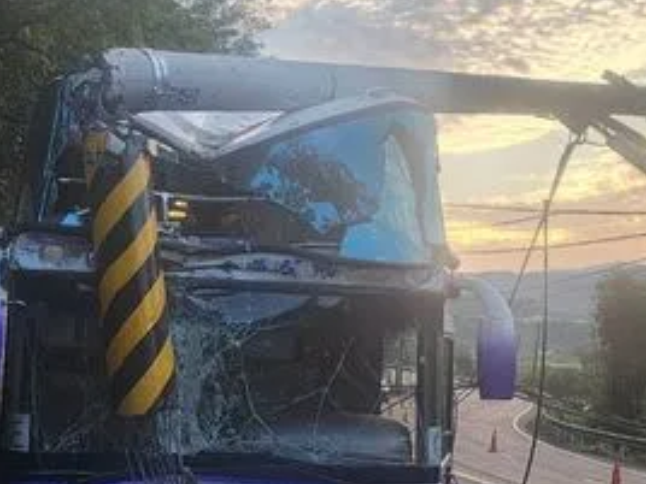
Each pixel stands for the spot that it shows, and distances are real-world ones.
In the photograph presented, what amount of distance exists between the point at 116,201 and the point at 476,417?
47.1 meters

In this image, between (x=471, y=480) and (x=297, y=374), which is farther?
(x=471, y=480)

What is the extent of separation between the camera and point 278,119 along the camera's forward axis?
6.57 metres

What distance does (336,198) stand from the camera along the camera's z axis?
651 cm

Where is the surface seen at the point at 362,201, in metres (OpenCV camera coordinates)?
(0.25, -0.26, 6.52)

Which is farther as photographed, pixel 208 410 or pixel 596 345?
pixel 596 345

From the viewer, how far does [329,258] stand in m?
5.70

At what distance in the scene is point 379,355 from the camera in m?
5.92

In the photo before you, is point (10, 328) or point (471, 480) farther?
point (471, 480)

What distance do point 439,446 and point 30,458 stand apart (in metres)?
2.40

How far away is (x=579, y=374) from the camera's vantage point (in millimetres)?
55665

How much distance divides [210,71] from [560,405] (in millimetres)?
37982

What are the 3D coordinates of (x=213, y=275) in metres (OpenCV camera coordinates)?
(-0.61, 0.19, 5.48)

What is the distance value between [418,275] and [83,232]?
196 centimetres

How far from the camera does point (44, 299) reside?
17.5ft

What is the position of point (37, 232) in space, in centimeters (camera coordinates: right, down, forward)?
(-161, -6, 542)

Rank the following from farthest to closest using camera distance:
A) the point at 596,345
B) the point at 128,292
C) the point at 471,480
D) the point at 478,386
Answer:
1. the point at 596,345
2. the point at 471,480
3. the point at 478,386
4. the point at 128,292

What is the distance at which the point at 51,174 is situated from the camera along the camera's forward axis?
6.75 m

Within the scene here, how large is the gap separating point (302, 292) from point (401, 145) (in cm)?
160

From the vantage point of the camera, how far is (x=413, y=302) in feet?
19.2

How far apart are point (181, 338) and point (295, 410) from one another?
31.3 inches

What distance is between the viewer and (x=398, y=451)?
5.81 meters

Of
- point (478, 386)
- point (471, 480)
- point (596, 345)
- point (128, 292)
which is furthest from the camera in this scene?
point (596, 345)
